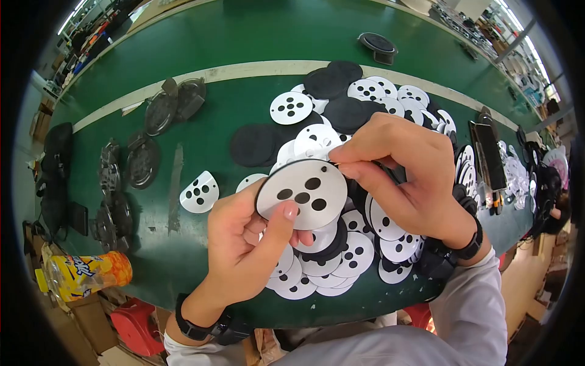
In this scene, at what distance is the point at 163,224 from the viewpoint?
22.6 centimetres

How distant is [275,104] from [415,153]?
228mm

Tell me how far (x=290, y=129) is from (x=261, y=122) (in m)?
0.045

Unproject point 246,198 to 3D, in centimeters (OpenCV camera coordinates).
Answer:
(-3.2, 1.2, 11.3)

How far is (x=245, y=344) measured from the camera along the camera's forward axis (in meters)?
0.397

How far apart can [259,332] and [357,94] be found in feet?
2.174

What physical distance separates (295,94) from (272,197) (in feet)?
0.672

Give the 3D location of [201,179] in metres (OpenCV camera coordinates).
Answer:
(-0.128, 0.000, 0.226)

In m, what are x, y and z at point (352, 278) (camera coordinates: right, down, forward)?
(0.071, 0.131, 0.217)

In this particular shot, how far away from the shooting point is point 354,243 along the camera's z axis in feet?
0.678

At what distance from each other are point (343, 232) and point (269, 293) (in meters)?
0.129

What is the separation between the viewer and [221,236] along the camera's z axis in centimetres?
10.7

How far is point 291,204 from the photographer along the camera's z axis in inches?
4.97

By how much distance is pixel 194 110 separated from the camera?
0.246 metres

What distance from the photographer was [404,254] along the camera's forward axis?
0.195m

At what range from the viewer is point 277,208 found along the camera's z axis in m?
0.123

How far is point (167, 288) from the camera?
0.678 ft
